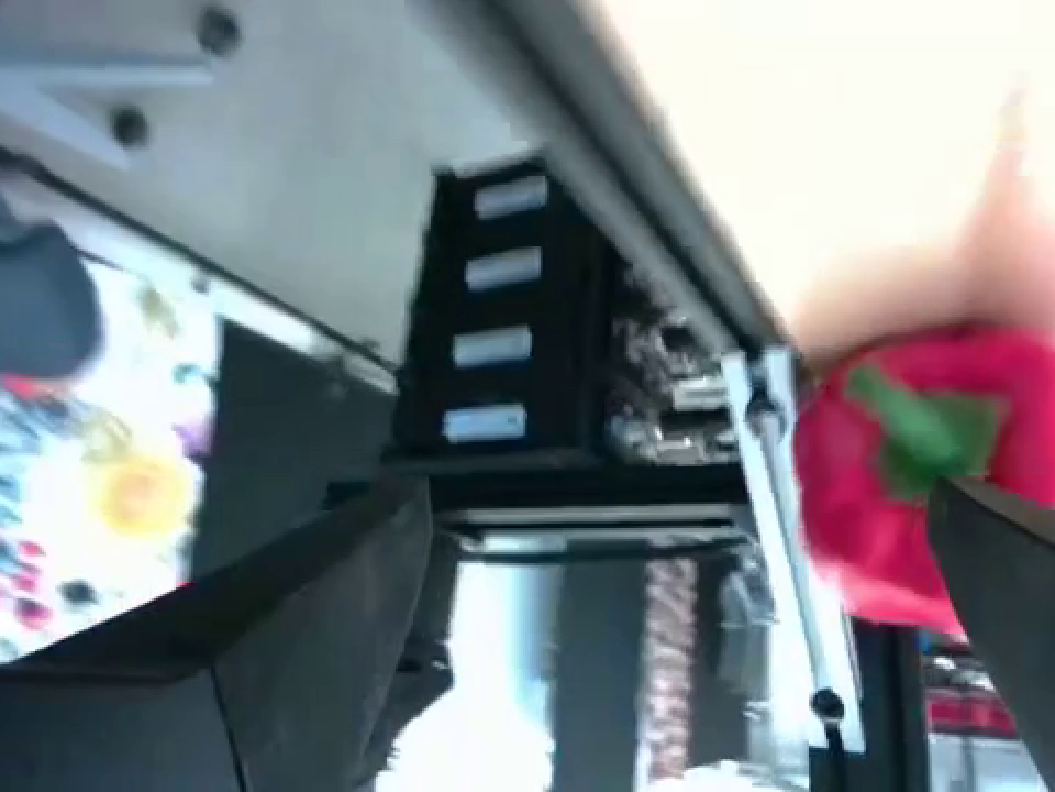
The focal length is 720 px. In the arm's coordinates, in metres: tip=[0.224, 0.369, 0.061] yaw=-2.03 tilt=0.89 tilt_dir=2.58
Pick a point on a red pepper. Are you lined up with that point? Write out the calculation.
Red pepper: at (963, 403)
Spot straight below the gripper: (731, 182)
Offset right in the picture ≈ 0.057 m
Offset up in the picture ≈ -0.036 m
Picture right, in the arm's axes = (cos(yaw), sin(yaw)) = (cos(-2.03), sin(-2.03)) = (-0.443, -0.896)
Picture up, in the arm's axes = (-sin(yaw), cos(yaw)) = (0.896, -0.443)
Move = offset right × picture right + offset up × picture up = 0.057 × (-0.443, -0.896) + (-0.036) × (0.896, -0.443) = (-0.058, -0.035) m
New position = tip + move = (0.224, 0.369) + (-0.058, -0.035) = (0.166, 0.334) m
Length of the move = √((-0.058)² + (-0.035)²) = 0.068 m
Lined up (within 0.02 m)? 0.068 ≥ 0.02, so no
